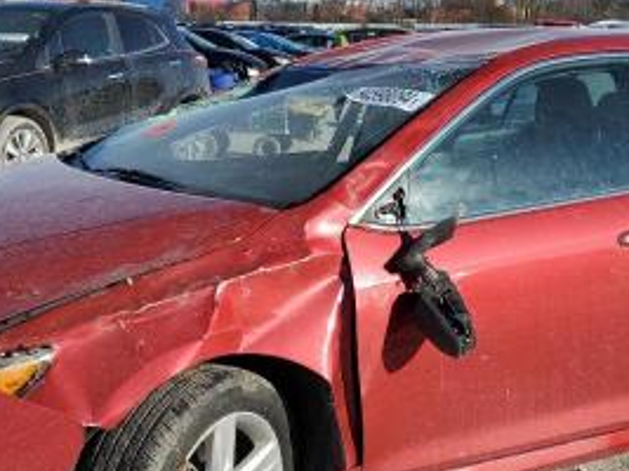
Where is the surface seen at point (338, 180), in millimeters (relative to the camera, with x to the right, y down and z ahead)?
(68, -156, 3501)

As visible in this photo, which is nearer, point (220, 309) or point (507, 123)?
point (220, 309)

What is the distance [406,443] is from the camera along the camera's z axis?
3.42 meters

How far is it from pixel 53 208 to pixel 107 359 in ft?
2.82

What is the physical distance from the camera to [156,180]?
153 inches

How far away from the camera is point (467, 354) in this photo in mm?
3479

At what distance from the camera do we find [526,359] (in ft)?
11.9

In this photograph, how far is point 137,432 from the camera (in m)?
2.95

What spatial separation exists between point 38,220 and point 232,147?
2.52 feet

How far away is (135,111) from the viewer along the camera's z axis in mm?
10998

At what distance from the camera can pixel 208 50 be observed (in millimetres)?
19577

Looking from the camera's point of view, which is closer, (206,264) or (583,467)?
(206,264)

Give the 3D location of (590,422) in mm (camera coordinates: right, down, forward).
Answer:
(872, 592, 3813)

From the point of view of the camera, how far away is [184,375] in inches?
121

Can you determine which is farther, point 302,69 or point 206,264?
point 302,69

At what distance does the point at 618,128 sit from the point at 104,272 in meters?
1.86

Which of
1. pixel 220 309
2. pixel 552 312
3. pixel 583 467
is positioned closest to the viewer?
pixel 220 309

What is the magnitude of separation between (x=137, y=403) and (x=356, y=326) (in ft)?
2.17

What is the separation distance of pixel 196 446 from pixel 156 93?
849cm

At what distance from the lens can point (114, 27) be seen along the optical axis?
1114 centimetres

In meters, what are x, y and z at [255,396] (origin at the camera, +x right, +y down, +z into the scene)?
(-0.15, 0.42, 3.16)

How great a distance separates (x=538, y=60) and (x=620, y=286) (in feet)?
2.56

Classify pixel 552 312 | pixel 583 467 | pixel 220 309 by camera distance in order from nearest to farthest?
pixel 220 309 < pixel 552 312 < pixel 583 467
